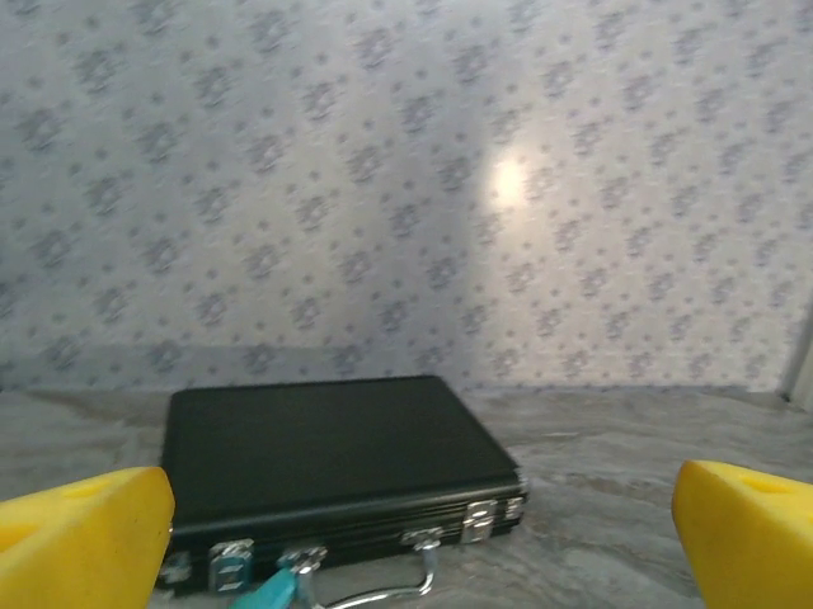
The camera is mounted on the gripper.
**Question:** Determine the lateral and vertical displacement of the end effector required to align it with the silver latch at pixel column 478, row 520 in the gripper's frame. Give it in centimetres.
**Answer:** Right by 5.0 centimetres, then down by 26.8 centimetres.

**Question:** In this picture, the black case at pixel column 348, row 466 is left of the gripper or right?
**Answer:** Left.

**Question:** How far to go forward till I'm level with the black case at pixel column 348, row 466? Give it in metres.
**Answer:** Around 0.247 metres.

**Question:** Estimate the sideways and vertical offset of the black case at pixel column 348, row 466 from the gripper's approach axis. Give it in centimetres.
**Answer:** Left by 5.8 centimetres, then down by 22.8 centimetres.

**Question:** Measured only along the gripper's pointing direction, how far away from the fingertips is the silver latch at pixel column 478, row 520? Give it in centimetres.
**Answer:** Around 22.7 centimetres.

